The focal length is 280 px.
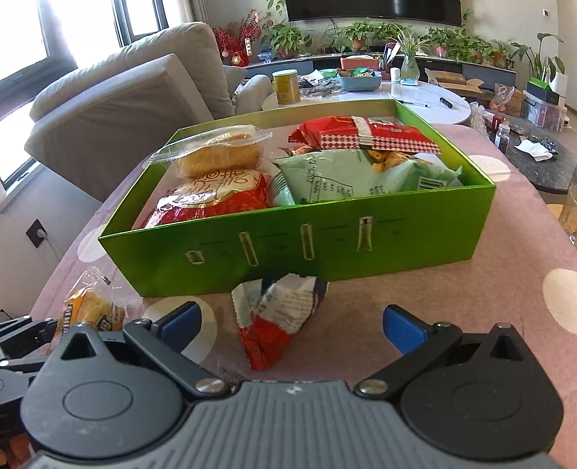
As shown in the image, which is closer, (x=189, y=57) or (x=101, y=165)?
(x=189, y=57)

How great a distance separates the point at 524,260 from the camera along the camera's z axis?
0.17 m

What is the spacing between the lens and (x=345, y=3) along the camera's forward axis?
1.71 meters

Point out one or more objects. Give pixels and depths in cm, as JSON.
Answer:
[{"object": "green box", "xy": [364, 237], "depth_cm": 16.8}, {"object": "crumpled red-and-white packet", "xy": [276, 319], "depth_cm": 14.9}]

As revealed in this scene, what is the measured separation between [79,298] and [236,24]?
2599 millimetres

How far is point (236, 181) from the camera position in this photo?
0.21 metres

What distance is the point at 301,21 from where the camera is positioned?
6.187ft

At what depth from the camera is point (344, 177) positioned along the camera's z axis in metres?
0.16

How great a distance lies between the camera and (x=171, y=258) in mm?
179

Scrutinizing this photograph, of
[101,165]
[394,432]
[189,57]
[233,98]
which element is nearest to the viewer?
[394,432]

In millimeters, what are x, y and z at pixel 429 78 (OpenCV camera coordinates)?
(1105, -1237, 1733)

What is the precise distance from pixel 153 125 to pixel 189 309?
542 millimetres

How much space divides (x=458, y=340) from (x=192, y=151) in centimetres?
22.5

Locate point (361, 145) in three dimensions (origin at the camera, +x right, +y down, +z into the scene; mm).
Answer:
(47, -58, 171)

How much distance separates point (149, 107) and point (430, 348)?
59.1 cm

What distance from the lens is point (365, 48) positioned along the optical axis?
1.86 metres

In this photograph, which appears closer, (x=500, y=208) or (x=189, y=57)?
(x=500, y=208)

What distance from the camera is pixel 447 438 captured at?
0.111ft
